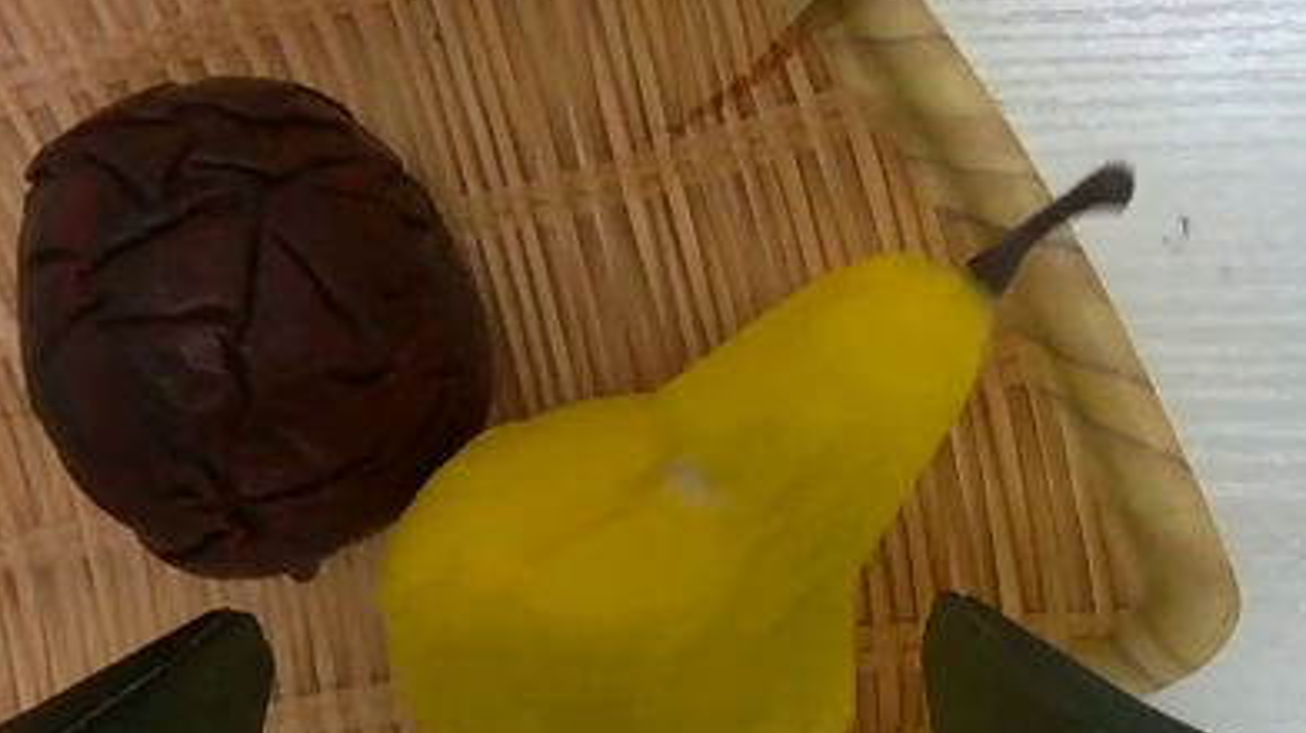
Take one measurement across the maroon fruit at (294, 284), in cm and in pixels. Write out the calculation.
True size ≈ 6.2 cm
Endpoints: (52, 442), (429, 197)
Apparent size = √((429 − 52)² + (442 − 197)²) = 450 px
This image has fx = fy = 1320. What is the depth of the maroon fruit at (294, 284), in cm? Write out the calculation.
Distance = focal length × true size ÷ apparent size = 1320 × 6.2 ÷ 450 = 18.2 cm
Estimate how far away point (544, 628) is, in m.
0.15
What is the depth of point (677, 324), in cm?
20.6
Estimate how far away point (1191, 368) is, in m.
0.20
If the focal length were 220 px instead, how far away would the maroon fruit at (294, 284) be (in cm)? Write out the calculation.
Distance = focal length × true size ÷ apparent size = 220 × 6.2 ÷ 450 = 3.0 cm
